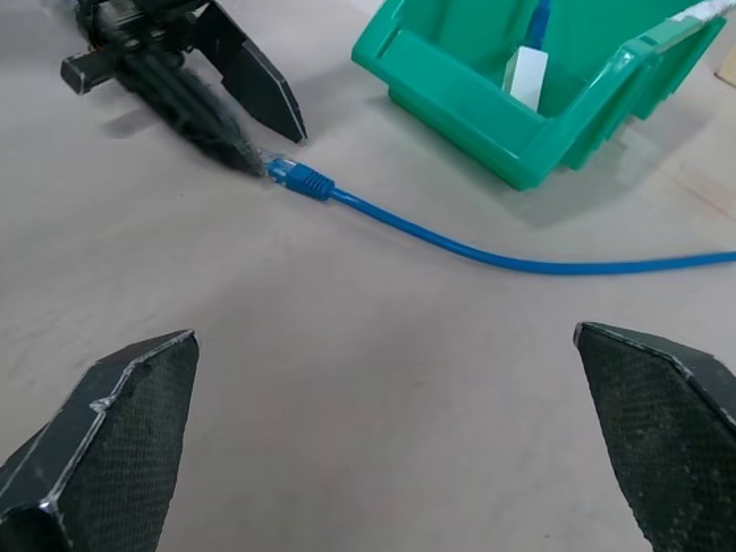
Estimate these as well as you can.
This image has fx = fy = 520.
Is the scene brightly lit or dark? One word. Bright
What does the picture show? A black robot gripper is at the end of a blue network cable on a pale surface, beside a green bin, with another gripper's dark jaws in the foreground.
Between the spot at (144, 379) and the white coupler seen at (530, 77), which is nearer the lens? The spot at (144, 379).
how far away is the bin seen at (478, 116) from the tabletop seen at (360, 367)
(Unit: cm) Roughly is fine. 14 centimeters.
